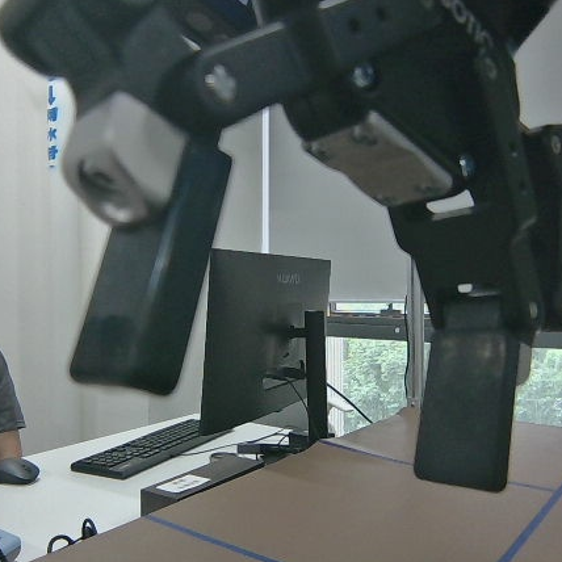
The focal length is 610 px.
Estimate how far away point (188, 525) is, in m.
0.727
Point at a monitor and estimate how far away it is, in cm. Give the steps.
Pixel: (267, 298)
Endpoints: (264, 415), (272, 255)
Size in the image = √((272 − 264)² + (415 − 255)²) = 160 px
Actual size ≈ 31.6 cm
Depth = focal length × actual size / size in the image = 610 × 31.6 / 160 = 120.5 cm
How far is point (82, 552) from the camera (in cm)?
66.0
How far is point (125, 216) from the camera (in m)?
0.097
